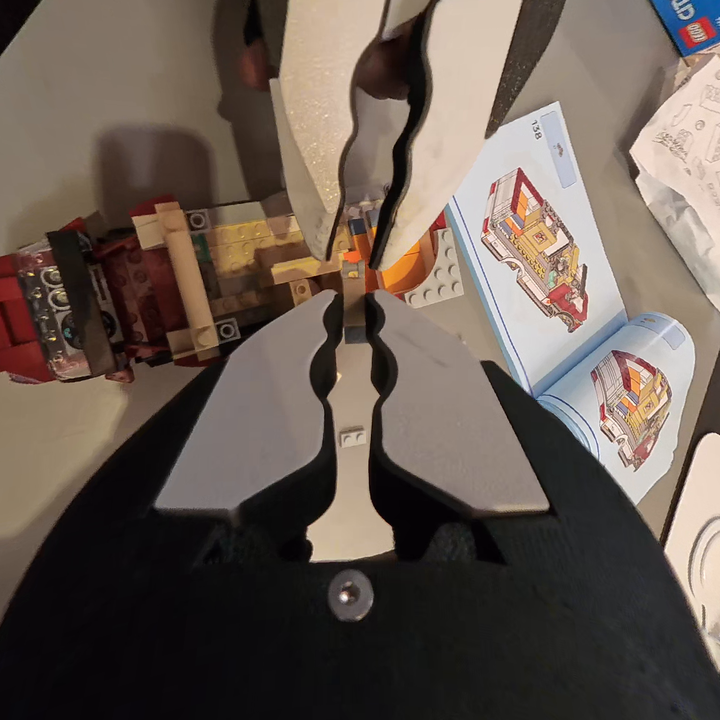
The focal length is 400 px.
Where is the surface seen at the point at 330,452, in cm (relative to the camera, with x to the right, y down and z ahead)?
(-0.6, 1.7, 7.7)

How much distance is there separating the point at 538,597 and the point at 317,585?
2.8 cm

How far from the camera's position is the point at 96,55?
16.6 cm

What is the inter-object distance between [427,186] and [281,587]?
4.56 inches

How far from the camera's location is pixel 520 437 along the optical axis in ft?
0.26

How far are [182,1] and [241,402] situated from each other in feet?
0.70

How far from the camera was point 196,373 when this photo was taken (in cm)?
20.2

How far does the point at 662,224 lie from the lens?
33.7cm

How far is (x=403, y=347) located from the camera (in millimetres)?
100

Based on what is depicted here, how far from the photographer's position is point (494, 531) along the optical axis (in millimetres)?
64

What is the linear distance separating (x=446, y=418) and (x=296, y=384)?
0.03 m

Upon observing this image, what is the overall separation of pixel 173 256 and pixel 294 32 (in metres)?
0.08

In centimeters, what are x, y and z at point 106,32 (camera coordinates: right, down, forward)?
(-11.6, -15.1, 16.6)

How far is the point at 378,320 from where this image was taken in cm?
11.3

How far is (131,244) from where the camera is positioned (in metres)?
0.14

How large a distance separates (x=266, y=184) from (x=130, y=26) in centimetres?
9.0

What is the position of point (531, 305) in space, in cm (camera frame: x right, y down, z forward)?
(12.4, -4.1, 28.5)

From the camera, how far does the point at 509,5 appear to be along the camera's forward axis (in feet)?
0.35
